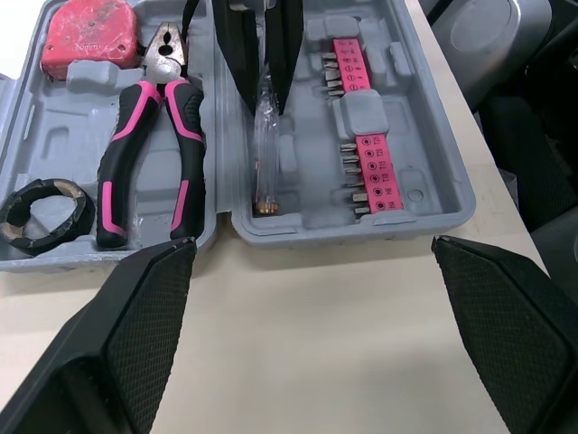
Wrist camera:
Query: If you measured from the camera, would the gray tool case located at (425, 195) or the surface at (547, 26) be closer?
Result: gray tool case located at (425, 195)
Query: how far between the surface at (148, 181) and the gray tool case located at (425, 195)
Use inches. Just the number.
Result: 5.8
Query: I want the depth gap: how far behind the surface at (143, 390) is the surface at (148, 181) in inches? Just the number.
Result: 4.9
